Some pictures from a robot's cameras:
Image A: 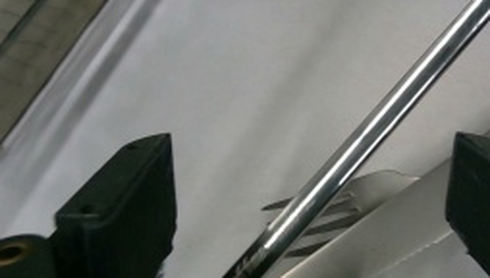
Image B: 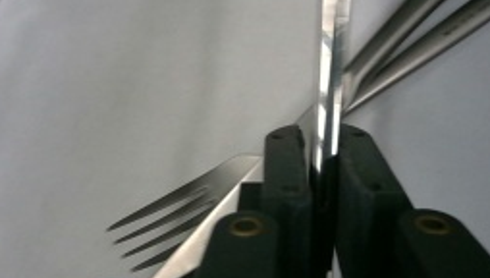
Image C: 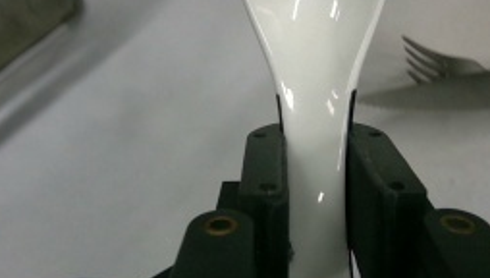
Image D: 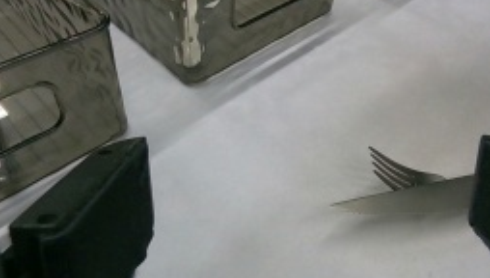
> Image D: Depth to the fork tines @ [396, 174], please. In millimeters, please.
236
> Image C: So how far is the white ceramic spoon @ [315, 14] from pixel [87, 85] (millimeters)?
123
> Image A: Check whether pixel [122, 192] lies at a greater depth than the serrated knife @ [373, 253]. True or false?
False.
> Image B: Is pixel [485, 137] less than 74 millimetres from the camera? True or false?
False.
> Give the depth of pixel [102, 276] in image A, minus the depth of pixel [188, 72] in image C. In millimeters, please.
-119
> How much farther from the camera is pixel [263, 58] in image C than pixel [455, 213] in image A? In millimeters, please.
100
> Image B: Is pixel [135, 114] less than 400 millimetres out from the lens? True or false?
True.
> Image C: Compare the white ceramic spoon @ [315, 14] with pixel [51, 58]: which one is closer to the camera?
white ceramic spoon @ [315, 14]
